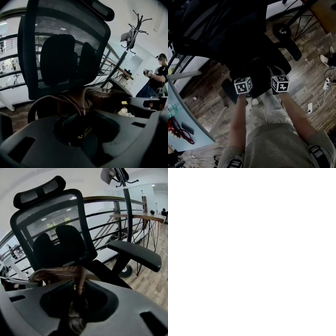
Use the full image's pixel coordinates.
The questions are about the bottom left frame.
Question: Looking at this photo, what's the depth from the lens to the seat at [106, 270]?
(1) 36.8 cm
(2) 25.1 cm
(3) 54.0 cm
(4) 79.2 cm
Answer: 1

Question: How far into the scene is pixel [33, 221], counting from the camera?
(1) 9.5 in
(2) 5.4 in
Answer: 1

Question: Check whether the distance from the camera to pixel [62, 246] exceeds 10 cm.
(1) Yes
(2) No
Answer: 1

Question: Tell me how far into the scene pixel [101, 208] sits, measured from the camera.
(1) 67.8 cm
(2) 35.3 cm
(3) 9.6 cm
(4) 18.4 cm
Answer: 1

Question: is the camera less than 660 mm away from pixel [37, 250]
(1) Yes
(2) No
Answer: 1

